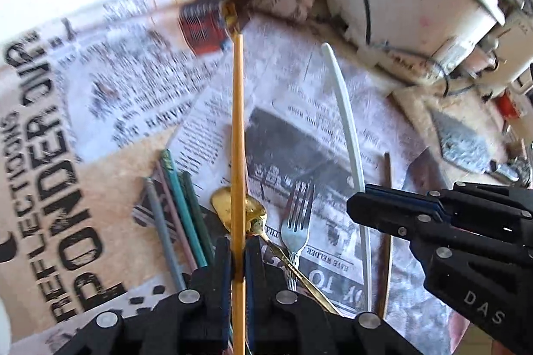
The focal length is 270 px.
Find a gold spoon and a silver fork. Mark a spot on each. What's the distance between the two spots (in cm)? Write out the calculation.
Gold spoon: at (255, 214), depth: about 20.7 cm
Silver fork: at (297, 215), depth: about 22.5 cm
Offset across the image: about 3.8 cm
Depth offset = 22.5 - 20.7 = 1.8 cm
Distance = sqrt(offset across the image^2 + depth offset^2) = sqrt(3.8^2 + 1.8^2) = 4.2 cm
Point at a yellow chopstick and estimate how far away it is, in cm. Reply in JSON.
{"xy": [237, 142], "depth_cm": 13.7}
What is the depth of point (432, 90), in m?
0.340
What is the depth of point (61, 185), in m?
0.189
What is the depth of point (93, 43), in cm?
24.8
